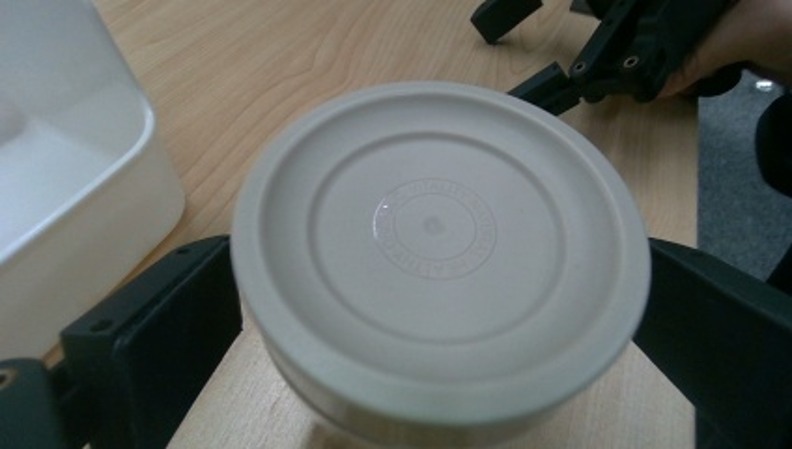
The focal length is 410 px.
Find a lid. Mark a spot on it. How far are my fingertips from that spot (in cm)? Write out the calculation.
Where the fingertips would meet: at (432, 247), depth: about 11.2 cm
Lid: at (441, 247), depth: about 8.0 cm
Ahead = object depth - fingertip depth = 8.0 - 11.2 = -3.2 cm
Right of the fingertips: about -0.1 cm
Down from the fingertips: about -0.2 cm
Distance = sqrt(ahead^2 + right^2 + down^2) = sqrt((-3.2)^2 + (-0.1)^2 + (-0.2)^2) = 3.2 cm
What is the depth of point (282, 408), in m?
0.136
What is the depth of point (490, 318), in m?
0.072
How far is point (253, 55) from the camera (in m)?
0.257
